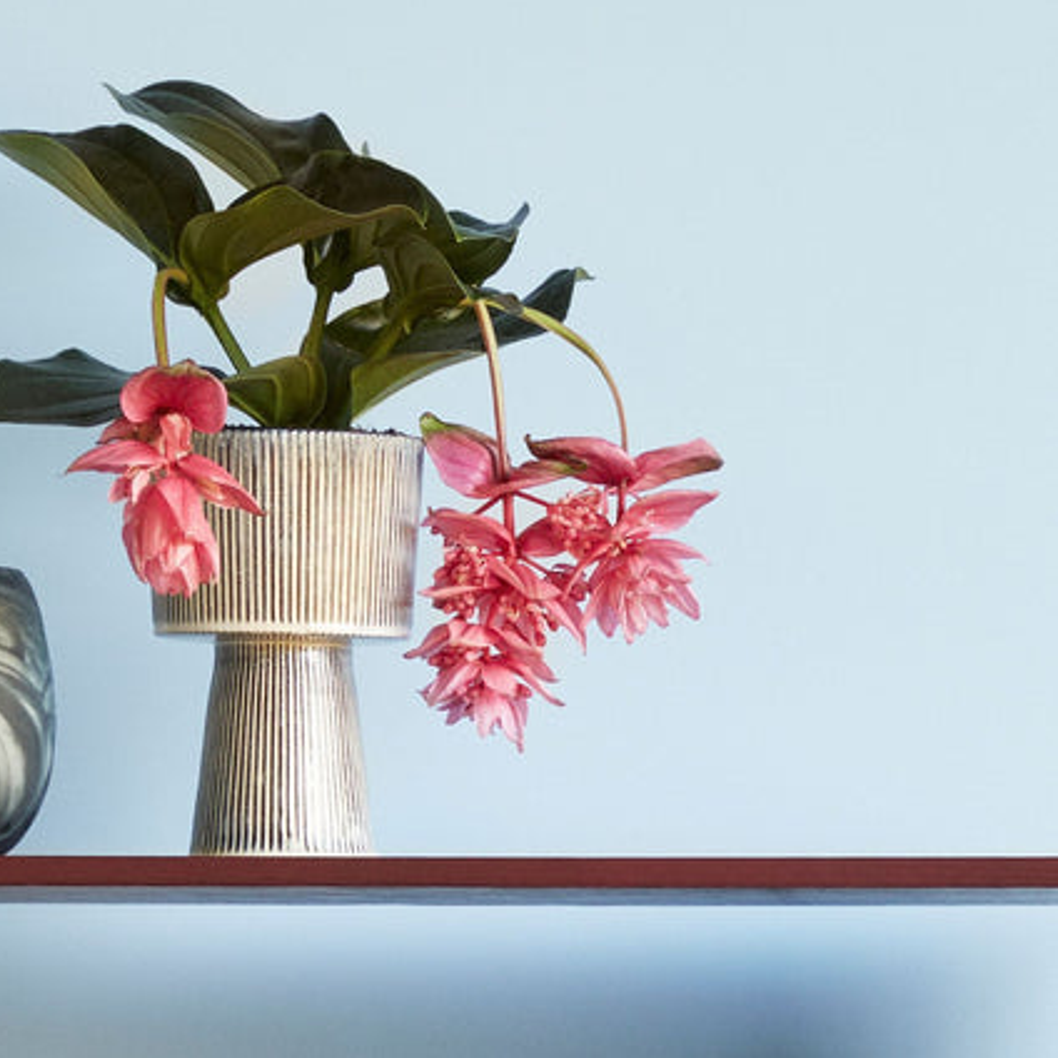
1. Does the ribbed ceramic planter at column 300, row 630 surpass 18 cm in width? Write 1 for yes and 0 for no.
0
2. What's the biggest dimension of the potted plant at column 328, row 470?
43 cm
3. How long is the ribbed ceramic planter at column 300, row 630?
24 cm
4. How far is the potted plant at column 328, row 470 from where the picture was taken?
184 cm
